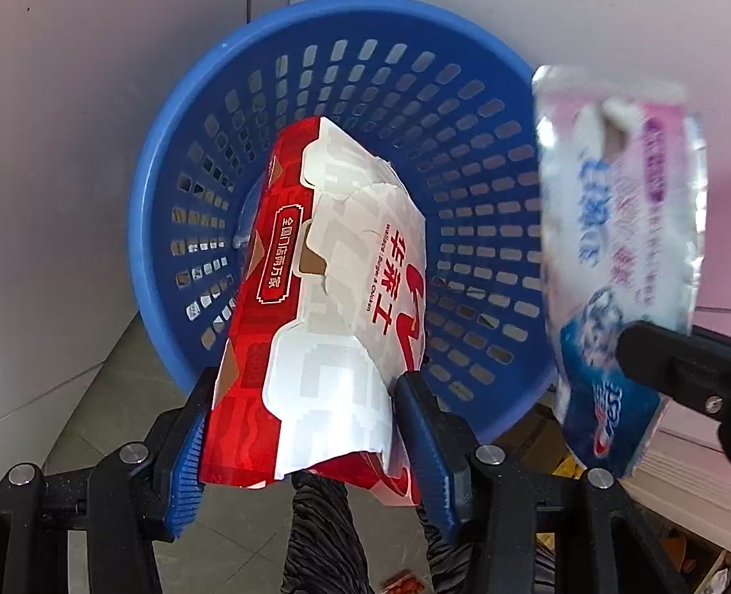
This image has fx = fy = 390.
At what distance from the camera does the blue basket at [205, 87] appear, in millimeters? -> 143 mm
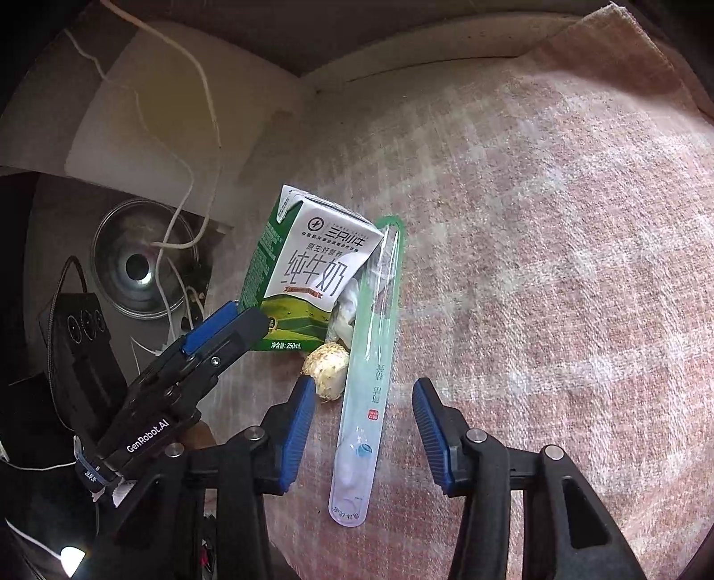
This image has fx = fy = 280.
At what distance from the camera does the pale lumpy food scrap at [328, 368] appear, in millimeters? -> 175 mm
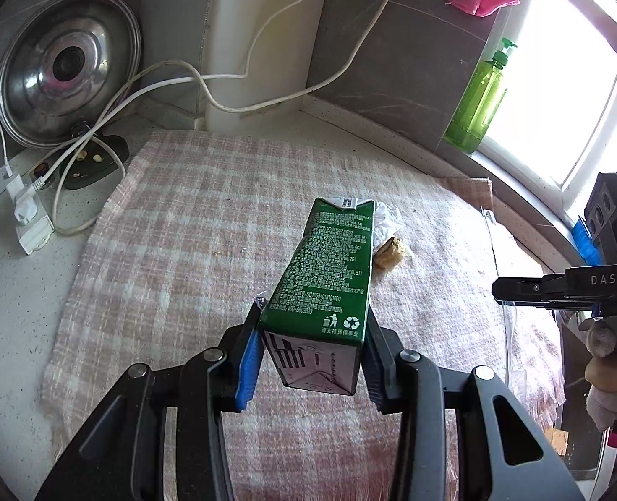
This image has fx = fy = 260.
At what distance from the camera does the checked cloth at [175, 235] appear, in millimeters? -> 249 mm
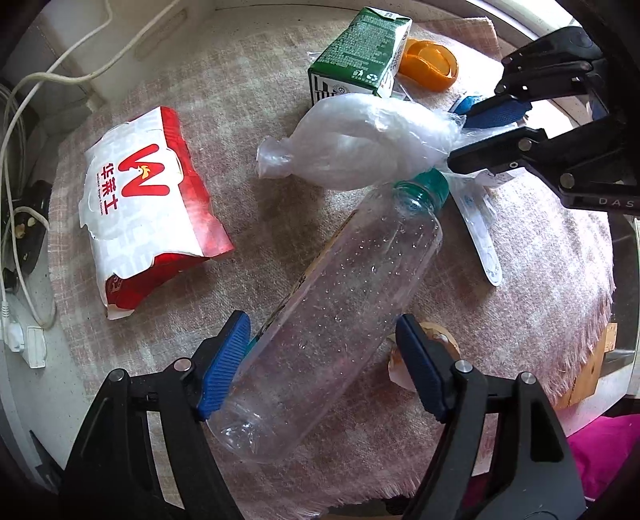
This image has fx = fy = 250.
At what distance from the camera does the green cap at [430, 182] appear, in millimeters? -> 133 mm
